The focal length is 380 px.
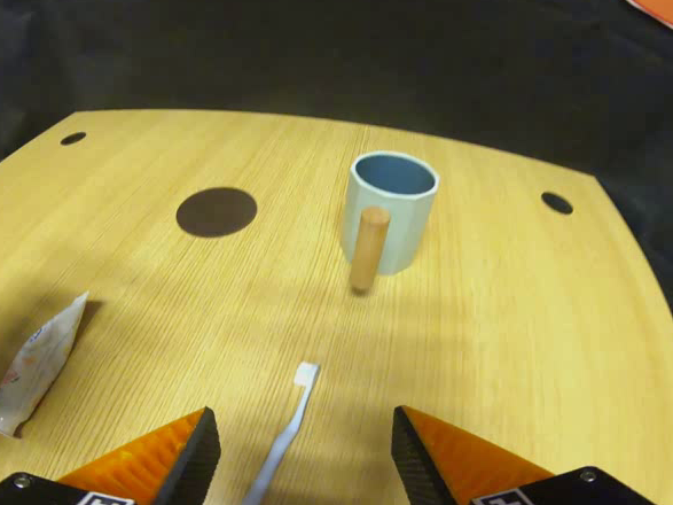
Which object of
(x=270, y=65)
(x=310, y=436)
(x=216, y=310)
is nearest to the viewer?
(x=310, y=436)

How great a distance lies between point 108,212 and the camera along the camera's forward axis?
0.40 meters

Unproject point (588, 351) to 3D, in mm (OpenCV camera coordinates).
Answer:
(265, 112, 302)

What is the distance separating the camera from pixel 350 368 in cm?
28.0

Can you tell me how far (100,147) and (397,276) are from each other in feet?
1.86

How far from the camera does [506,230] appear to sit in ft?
1.39

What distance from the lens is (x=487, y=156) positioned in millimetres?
578

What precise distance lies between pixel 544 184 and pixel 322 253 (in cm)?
41.3

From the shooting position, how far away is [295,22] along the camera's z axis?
0.48 m

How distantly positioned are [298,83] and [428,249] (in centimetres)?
42.0

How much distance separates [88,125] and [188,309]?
631mm

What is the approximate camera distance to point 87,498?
0.193ft

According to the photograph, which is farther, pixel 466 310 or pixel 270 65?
pixel 270 65

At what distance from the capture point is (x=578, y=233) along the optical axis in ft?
1.44

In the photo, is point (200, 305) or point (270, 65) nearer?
point (200, 305)

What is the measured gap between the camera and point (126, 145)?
544 millimetres

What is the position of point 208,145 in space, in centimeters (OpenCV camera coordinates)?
(-20.4, -19.9, 54.5)

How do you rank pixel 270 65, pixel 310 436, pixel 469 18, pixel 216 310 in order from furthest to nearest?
1. pixel 270 65
2. pixel 469 18
3. pixel 216 310
4. pixel 310 436

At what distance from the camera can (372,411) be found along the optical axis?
0.827 ft

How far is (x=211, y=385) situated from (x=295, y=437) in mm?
79

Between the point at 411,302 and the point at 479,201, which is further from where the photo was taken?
the point at 479,201

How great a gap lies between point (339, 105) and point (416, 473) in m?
0.64

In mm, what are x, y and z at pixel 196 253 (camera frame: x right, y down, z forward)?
(-142, 0, 354)
